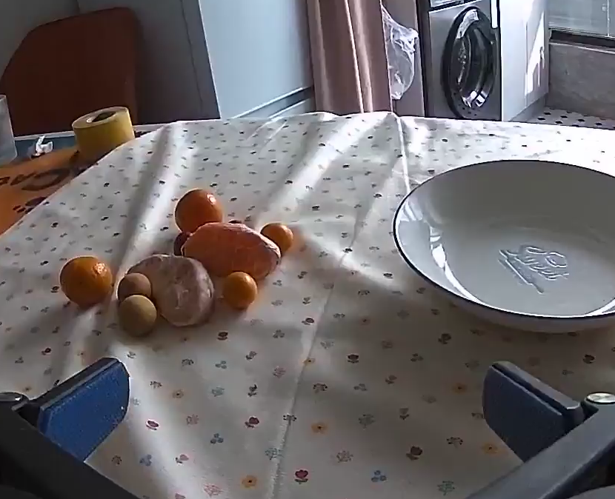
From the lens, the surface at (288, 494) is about 24.7 centimetres away.
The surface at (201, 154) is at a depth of 63.9 centimetres.
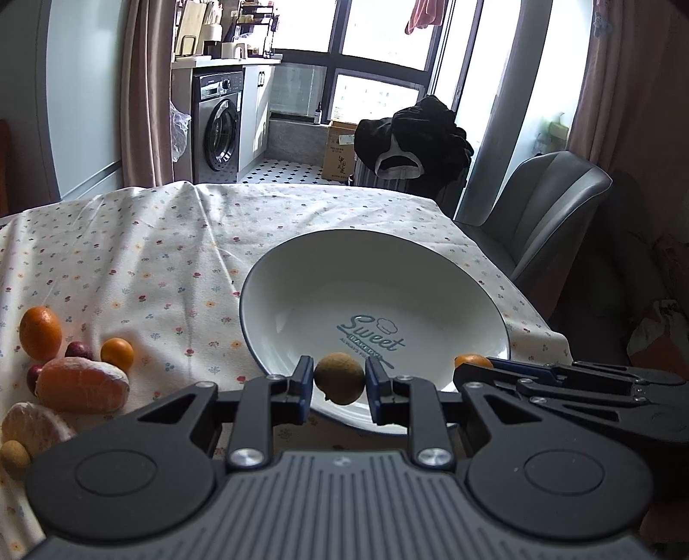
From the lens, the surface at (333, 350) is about 23.4 centimetres away.
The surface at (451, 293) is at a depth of 28.2 centimetres.
